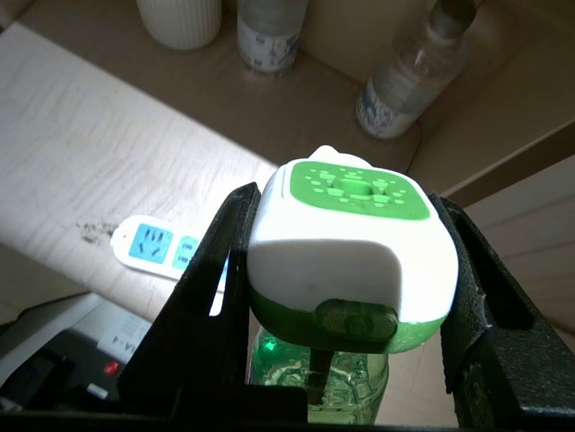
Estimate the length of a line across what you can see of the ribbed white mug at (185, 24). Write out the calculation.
Actual size ≈ 8.6 cm
Opposite edges: (144, 24), (220, 24)
Size in the image = 220 − 144 = 76 px
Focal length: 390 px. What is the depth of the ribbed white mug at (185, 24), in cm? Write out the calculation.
Depth = focal length × actual size / size in the image = 390 × 8.6 / 76 = 44.1 cm
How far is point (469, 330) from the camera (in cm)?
8.1
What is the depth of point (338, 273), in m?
0.079
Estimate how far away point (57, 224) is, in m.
0.396
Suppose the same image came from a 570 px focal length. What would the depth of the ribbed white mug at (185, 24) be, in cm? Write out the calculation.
Depth = focal length × actual size / size in the image = 570 × 8.6 / 76 = 64.5 cm
